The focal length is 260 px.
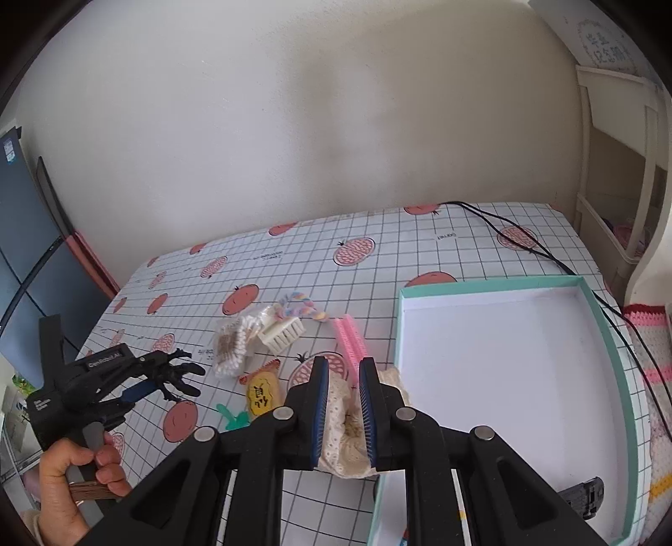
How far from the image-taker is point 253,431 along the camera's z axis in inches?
2.68

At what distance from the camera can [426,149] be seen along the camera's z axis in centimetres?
41.1

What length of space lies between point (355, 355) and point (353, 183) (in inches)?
15.32

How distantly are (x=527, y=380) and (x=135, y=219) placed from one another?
1.18 metres

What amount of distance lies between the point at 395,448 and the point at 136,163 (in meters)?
0.95

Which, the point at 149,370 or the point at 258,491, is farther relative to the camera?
the point at 149,370

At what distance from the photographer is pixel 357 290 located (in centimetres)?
34.1

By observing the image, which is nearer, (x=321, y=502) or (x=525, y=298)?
(x=321, y=502)

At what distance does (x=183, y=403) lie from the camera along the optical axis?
28.6 cm

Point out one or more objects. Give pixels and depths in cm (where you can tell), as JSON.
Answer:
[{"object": "white brush", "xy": [282, 332], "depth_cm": 28.9}, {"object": "pastel braided cord", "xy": [300, 307]}, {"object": "pink comb", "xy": [349, 340], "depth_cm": 26.1}, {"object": "mint-rimmed box", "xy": [605, 319]}, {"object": "black cable", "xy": [525, 248]}, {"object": "cream lace cloth", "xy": [340, 403]}]

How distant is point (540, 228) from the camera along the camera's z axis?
0.31 meters

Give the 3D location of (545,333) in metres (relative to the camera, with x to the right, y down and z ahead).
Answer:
(0.214, 0.039, 0.206)

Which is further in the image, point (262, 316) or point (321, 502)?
point (262, 316)

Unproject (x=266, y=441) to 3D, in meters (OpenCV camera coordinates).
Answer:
(-0.021, 0.041, 0.064)

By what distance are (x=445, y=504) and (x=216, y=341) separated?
0.31m

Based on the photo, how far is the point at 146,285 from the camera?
2.021 feet

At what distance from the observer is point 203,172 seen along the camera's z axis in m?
0.55

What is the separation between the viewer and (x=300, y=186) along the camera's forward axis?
0.54 meters
